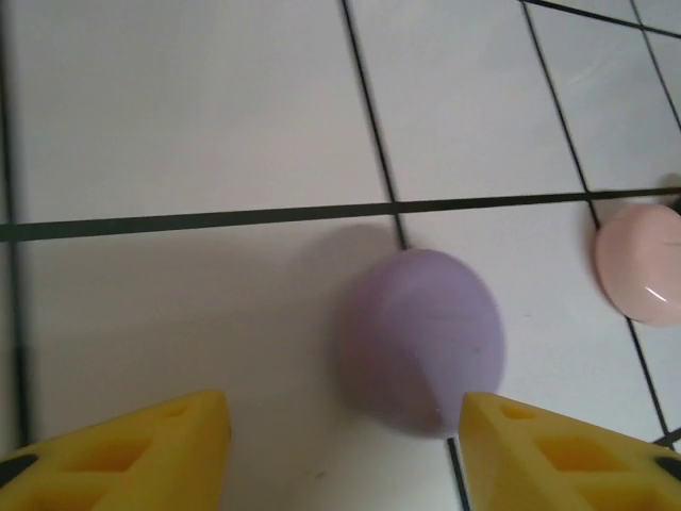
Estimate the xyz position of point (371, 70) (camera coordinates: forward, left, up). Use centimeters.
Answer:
(14.7, -1.2, 6.5)

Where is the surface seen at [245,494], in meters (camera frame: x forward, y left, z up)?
(0.097, 0.022, -0.055)

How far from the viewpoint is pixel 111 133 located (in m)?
0.105

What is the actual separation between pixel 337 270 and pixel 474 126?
0.085m

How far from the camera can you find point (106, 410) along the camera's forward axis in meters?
0.090

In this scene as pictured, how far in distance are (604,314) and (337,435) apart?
0.121m

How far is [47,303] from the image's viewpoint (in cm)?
9.0

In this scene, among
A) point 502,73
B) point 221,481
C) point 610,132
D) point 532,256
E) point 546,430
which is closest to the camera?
point 546,430

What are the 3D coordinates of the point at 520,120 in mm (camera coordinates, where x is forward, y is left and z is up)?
(173, -76, 57)

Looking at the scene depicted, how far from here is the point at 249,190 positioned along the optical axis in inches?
4.58

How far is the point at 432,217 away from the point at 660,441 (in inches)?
4.94

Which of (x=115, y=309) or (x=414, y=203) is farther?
(x=414, y=203)

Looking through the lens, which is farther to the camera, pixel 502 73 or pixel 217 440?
pixel 502 73

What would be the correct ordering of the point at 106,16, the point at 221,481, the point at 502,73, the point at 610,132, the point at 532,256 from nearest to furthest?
the point at 221,481
the point at 106,16
the point at 532,256
the point at 502,73
the point at 610,132

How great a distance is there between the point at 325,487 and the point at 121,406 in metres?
0.052

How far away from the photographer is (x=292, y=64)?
13.3cm

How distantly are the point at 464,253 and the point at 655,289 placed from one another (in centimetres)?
7.6

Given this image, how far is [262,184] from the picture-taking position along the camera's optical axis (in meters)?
0.119

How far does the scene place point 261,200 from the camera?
0.117 meters

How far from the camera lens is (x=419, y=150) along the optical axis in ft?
0.479

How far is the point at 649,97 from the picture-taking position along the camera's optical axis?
0.224m

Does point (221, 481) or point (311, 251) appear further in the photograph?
point (311, 251)
